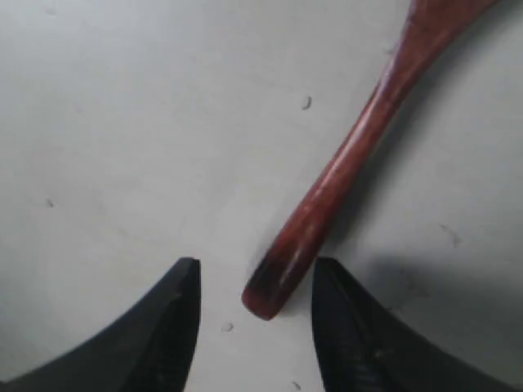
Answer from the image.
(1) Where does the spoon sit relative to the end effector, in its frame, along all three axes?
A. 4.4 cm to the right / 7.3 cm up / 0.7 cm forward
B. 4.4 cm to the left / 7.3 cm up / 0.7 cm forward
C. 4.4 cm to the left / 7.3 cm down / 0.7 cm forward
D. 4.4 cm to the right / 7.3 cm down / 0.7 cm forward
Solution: A
